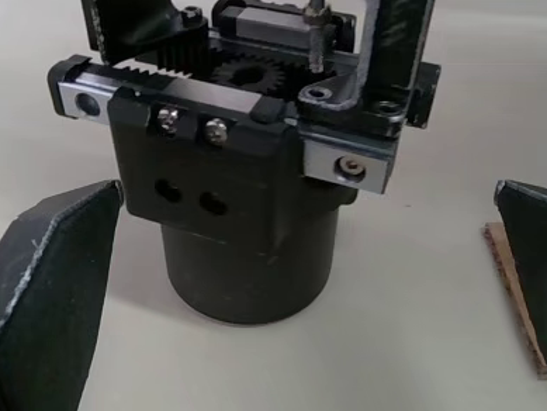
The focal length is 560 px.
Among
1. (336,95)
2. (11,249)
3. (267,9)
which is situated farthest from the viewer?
(267,9)

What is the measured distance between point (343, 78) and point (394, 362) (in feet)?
0.23

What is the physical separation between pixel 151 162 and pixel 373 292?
0.08 m

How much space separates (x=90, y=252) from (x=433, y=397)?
0.09m

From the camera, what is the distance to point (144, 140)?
10.4cm

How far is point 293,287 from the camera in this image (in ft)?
0.46

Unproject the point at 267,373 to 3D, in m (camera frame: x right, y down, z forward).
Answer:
(-0.001, 0.040, 0.136)

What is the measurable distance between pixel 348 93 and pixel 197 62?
1.74 inches

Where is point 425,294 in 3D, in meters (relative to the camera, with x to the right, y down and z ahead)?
(0.041, 0.024, 0.152)

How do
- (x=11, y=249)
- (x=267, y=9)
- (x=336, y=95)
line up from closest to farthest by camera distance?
(x=11, y=249) < (x=336, y=95) < (x=267, y=9)

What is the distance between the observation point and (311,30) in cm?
12.2

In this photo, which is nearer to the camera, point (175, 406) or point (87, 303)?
point (87, 303)

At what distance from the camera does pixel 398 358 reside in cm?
13.8

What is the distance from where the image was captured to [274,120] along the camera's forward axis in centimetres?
9.9

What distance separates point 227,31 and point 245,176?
5.0 cm

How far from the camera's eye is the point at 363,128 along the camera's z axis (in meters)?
0.10

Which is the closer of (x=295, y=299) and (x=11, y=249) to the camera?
(x=11, y=249)

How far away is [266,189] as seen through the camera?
0.10m

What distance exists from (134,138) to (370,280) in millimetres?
82

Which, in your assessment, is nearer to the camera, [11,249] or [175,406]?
[11,249]

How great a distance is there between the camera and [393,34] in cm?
9.6

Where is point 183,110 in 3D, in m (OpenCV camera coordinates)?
(-0.017, -0.018, 0.101)

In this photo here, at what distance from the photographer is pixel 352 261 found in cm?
16.2
